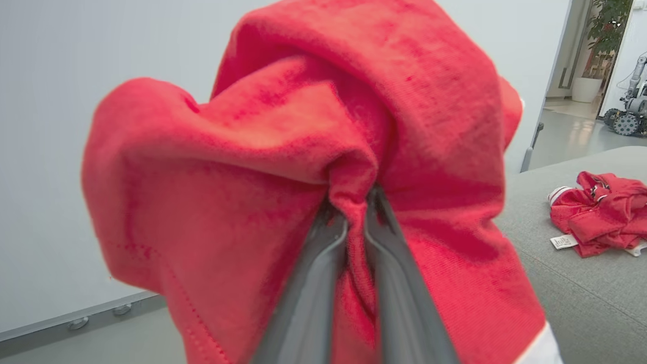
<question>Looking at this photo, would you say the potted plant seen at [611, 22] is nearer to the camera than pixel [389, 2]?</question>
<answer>No.</answer>
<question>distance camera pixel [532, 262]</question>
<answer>Roughly 0.422 m from the viewpoint.</answer>
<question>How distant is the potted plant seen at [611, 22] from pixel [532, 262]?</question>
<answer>It comes to 4.931 m.</answer>
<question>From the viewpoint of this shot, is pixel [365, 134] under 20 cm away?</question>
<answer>Yes.</answer>
